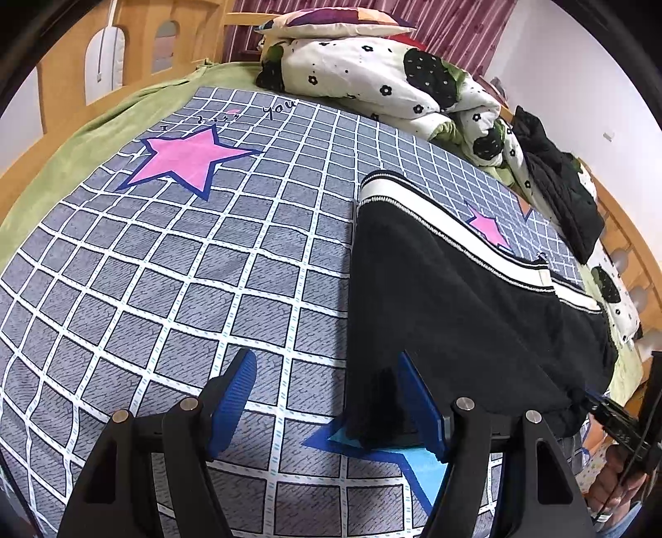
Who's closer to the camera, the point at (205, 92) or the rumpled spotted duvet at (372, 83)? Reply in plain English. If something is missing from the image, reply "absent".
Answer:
It looks like the point at (205, 92) is nearer.
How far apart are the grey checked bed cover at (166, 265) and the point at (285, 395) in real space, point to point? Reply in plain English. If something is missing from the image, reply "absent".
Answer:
Roughly 131 millimeters.
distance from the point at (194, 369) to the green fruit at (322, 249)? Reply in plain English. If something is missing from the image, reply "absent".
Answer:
absent
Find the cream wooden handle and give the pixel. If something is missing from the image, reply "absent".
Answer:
absent
